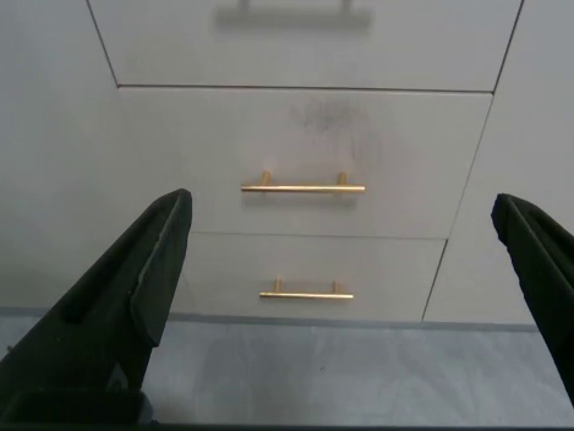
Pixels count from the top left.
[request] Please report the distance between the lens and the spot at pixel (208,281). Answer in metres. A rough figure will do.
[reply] Roughly 0.70 metres.
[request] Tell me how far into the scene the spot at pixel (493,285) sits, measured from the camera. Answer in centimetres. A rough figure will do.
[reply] Roughly 67 centimetres.
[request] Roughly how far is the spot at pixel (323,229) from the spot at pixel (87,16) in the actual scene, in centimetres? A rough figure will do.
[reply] Roughly 37 centimetres.
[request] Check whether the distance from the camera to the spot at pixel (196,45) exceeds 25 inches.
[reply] No.
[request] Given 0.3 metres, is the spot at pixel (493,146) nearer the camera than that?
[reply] No.
